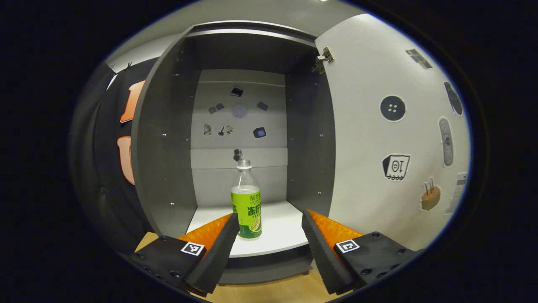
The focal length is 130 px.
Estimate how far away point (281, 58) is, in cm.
36.8
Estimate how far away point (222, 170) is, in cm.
46.3
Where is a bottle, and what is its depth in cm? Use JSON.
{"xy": [245, 187], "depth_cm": 25.6}
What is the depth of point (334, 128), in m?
0.26
